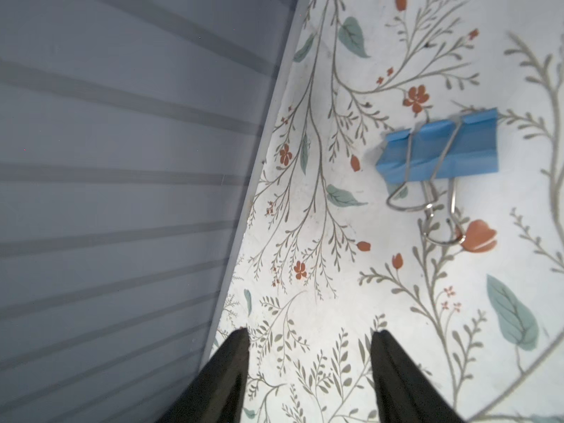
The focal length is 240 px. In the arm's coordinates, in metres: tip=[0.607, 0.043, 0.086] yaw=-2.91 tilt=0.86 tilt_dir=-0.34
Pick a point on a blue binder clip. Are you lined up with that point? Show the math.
Blue binder clip: pixel (448, 148)
Where the gripper would land if it went straight down: (392, 293)
Error right in the image ≈ 0.034 m
Error up in the image ≈ 0.074 m
Image right, in the arm's axes = (cos(yaw), sin(yaw)) = (cos(-2.91), sin(-2.91)) = (-0.973, -0.230)
Image up, in the arm's axes = (-sin(yaw), cos(yaw)) = (0.230, -0.973)
Move = error right × image right + error up × image up = 0.034 × (-0.973, -0.230) + 0.074 × (0.230, -0.973) = (-0.016, -0.080) m
New position = tip + move = (0.607, 0.043) + (-0.016, -0.080) = (0.591, -0.037) m
Distance to move = √((-0.016)² + (-0.080)²) = 0.082 m
Lined up (within 0.02 m)? 0.082 ≥ 0.02, so no
